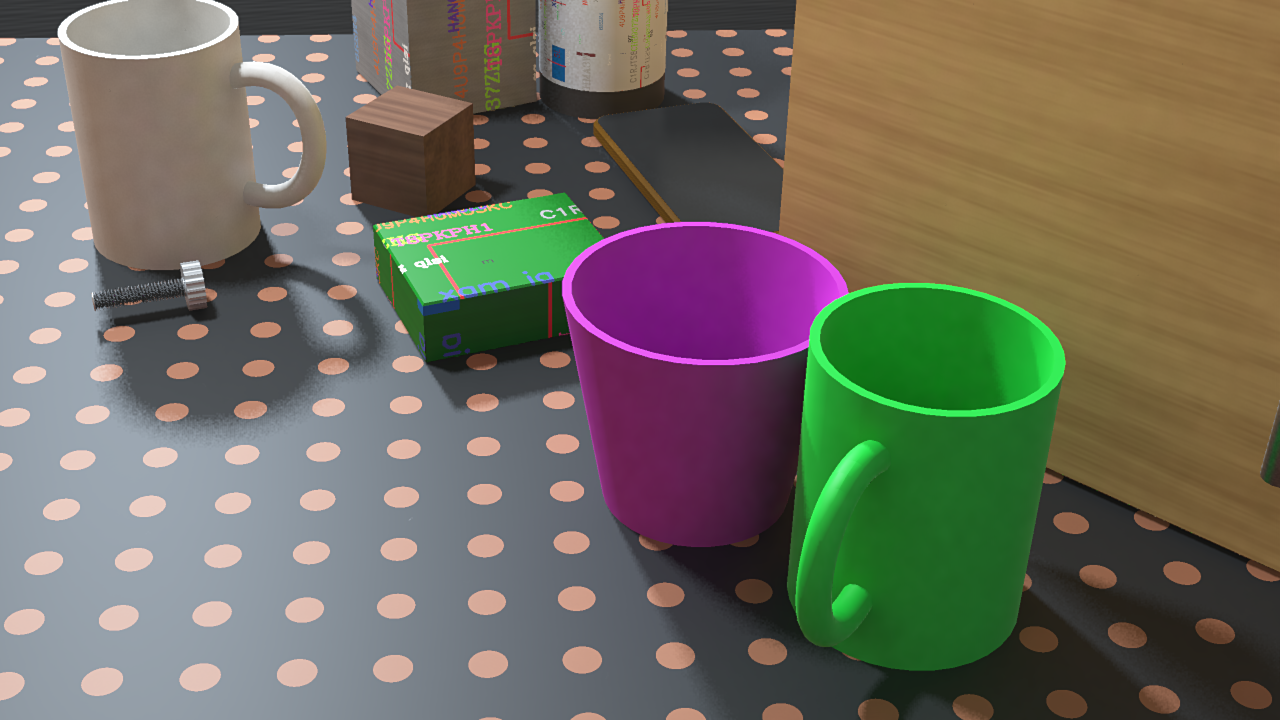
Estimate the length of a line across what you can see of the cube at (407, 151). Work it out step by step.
Physical size ≈ 5.6 cm
Edges: (348, 153), (473, 149)
Apparent size = √((473 − 348)² + (153 − 149)²) = 125 px
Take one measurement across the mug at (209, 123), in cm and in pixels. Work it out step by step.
Physical size ≈ 9.9 cm
Edges: (77, 146), (316, 105)
Apparent size = √((316 − 77)² + (146 − 105)²) = 242 px
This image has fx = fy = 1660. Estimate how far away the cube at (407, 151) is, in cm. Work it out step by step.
Depth = focal length × physical size ÷ apparent size = 1660 × 5.6 ÷ 125 = 74.4 cm
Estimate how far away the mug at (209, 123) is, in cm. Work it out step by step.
Depth = focal length × physical size ÷ apparent size = 1660 × 9.9 ÷ 242 = 67.9 cm
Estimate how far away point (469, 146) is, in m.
0.753
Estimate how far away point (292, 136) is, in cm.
80.6
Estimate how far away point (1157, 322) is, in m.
0.531
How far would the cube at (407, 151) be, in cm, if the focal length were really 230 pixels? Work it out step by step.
Depth = focal length × physical size ÷ apparent size = 230 × 5.6 ÷ 125 = 10.3 cm
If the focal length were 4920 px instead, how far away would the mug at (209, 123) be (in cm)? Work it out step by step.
Depth = focal length × physical size ÷ apparent size = 4920 × 9.9 ÷ 242 = 201.3 cm
